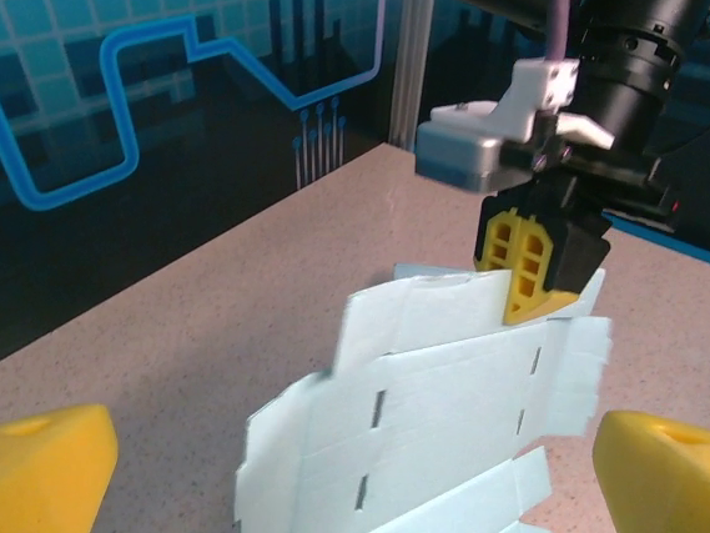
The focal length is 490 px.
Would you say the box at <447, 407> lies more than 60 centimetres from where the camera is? nope
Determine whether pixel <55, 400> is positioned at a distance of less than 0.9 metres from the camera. yep
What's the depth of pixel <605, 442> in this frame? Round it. About 9 centimetres.
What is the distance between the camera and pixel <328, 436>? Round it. Estimated at 20 centimetres.
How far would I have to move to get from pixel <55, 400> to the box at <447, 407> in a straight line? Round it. ~42 centimetres
